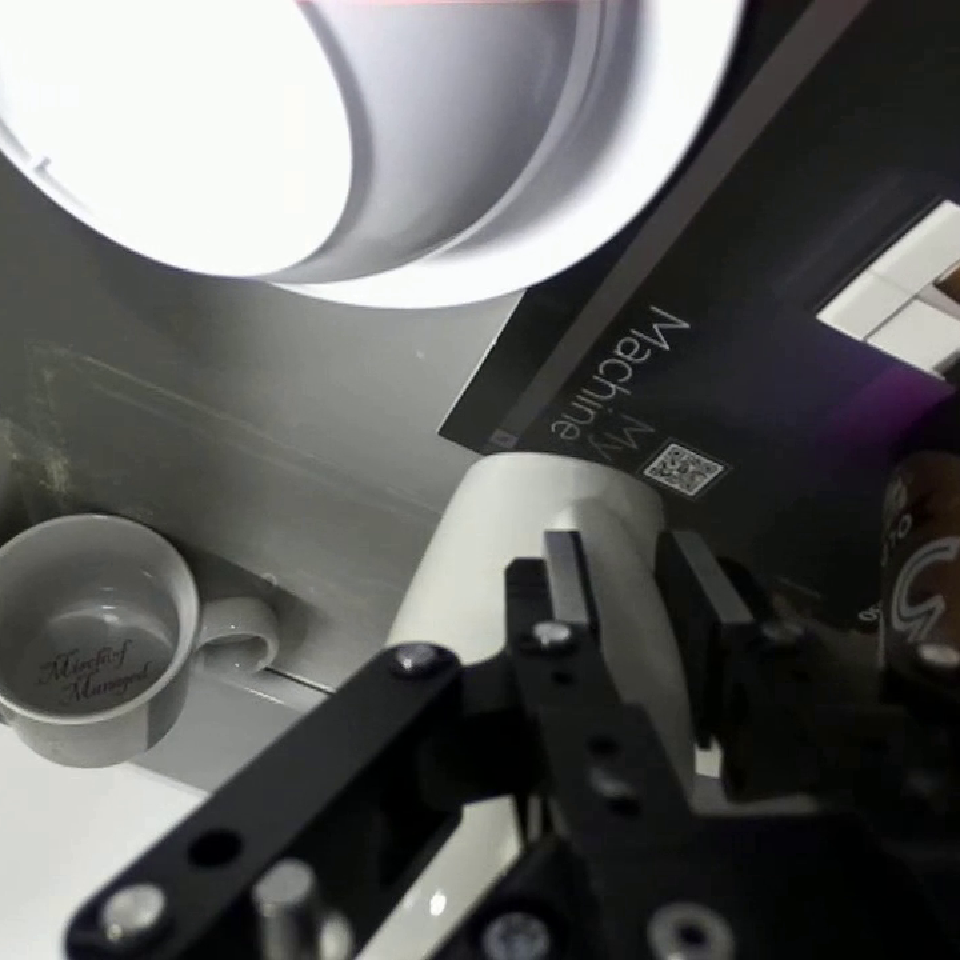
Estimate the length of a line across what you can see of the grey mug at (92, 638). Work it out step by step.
Physical span ≈ 11.2 cm
Endpoints: (25, 531), (156, 740)
Apparent span = √((156 - 25)² + (740 - 531)²) = 247 px
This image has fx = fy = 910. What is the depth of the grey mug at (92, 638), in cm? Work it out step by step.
Distance from the camera = focal length · physical span / apparent span = 910 · 11.2 / 247 = 41.3 cm
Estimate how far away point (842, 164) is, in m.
0.162
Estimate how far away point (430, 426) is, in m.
0.268
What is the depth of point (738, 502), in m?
0.248
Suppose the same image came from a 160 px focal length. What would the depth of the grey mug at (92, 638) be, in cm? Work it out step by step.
Distance from the camera = focal length · physical span / apparent span = 160 · 11.2 / 247 = 7.3 cm
